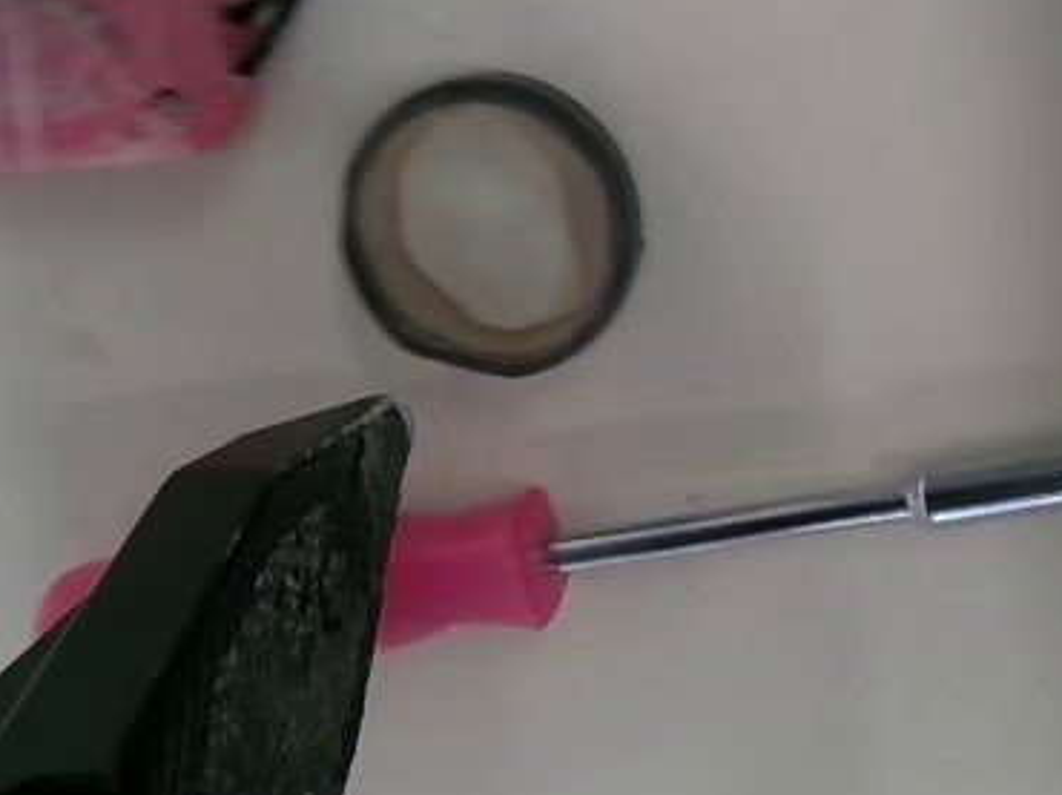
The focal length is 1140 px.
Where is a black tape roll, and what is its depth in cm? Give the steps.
Location: (409, 302)
Endpoints: (342, 223), (641, 223)
Apparent span = 641 - 342 = 299 px
True span: about 4.1 cm
Distance from the camera = focal length * true span / apparent span = 1140 * 4.1 / 299 = 15.6 cm
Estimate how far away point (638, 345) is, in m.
0.153
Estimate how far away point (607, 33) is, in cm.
14.3
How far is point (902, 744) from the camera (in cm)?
15.8
